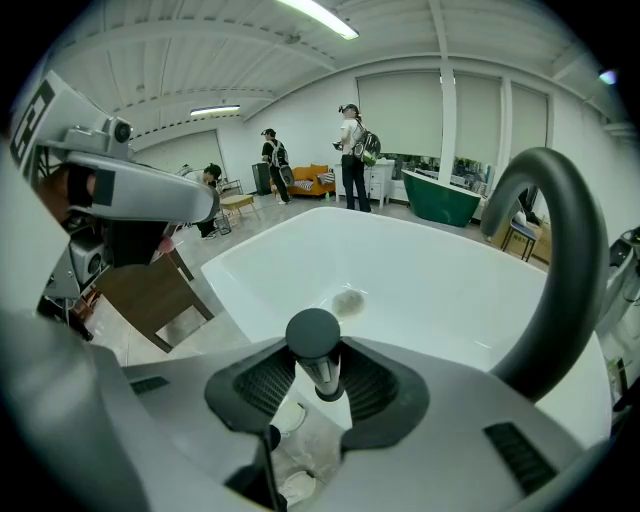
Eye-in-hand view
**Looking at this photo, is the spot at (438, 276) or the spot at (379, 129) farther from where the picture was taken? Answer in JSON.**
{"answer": "spot at (379, 129)"}

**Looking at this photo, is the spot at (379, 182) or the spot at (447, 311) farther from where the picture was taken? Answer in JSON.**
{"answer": "spot at (379, 182)"}

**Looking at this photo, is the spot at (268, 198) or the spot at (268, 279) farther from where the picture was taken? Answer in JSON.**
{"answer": "spot at (268, 198)"}

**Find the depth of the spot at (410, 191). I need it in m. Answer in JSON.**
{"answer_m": 1.93}

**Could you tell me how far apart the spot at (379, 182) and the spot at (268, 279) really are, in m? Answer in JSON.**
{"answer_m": 2.46}

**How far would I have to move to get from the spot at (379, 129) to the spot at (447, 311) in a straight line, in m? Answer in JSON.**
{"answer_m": 3.14}

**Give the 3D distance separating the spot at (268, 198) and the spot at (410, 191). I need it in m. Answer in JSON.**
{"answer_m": 3.33}

